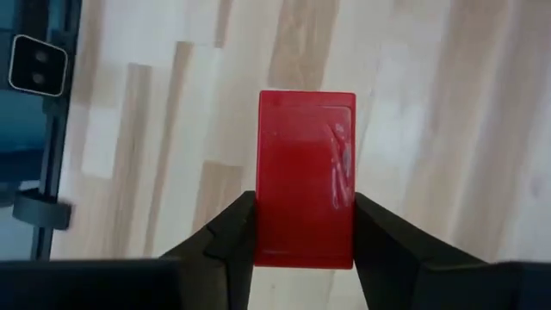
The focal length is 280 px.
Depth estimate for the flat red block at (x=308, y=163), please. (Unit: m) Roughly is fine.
0.09
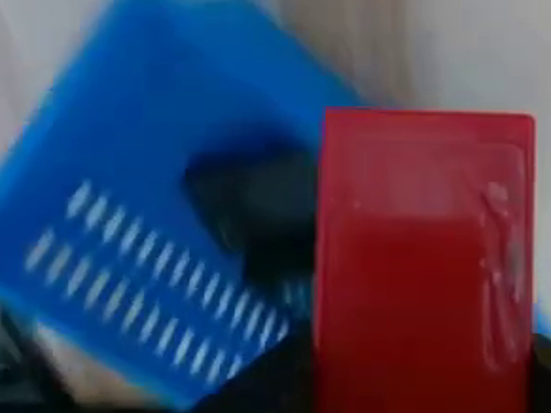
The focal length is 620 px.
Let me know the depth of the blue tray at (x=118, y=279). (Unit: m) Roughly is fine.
0.22
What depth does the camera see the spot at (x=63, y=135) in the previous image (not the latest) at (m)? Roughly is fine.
0.27
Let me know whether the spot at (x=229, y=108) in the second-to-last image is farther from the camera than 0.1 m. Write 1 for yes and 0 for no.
1
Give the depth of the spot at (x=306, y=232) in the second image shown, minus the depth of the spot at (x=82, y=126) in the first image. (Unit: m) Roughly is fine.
-0.06
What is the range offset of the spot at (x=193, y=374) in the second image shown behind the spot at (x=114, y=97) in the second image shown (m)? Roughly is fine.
0.05
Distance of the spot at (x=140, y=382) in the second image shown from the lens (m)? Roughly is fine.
0.21
